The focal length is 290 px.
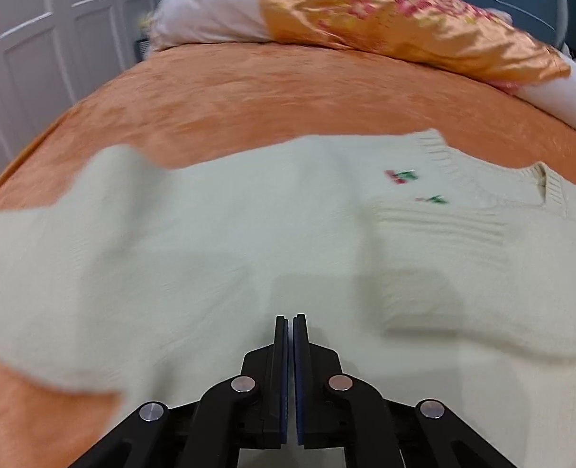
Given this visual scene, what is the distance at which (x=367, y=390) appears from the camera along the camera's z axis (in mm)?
66

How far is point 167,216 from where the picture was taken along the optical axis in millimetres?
166

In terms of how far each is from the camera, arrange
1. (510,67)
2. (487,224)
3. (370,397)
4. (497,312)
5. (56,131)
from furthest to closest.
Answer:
1. (510,67)
2. (56,131)
3. (487,224)
4. (497,312)
5. (370,397)

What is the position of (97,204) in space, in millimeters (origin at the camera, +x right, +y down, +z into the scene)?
(-112, -19, 146)

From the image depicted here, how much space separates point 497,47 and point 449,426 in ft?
2.313

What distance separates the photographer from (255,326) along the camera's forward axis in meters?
0.123

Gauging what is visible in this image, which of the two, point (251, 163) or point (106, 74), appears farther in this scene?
point (106, 74)

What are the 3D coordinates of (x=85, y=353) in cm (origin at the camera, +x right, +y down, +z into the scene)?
(-9.6, 5.4, 10.6)

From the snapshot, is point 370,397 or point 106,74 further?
point 106,74

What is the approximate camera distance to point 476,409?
92 millimetres

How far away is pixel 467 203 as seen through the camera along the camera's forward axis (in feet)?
0.604

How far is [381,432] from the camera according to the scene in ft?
0.169

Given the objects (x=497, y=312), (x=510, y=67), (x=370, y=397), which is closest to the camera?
(x=370, y=397)

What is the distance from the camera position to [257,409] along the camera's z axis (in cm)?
6.5

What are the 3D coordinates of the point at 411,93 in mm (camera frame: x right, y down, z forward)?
(176, -206, 363)

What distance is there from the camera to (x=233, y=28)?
1.892 ft

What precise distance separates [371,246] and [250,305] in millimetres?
72

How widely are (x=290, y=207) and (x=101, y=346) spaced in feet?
0.421

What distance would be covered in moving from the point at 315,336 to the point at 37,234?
0.209 m

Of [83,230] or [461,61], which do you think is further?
[461,61]

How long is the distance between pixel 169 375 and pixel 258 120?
0.837ft

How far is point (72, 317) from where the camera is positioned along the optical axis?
116 mm

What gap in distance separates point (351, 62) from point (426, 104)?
0.677ft
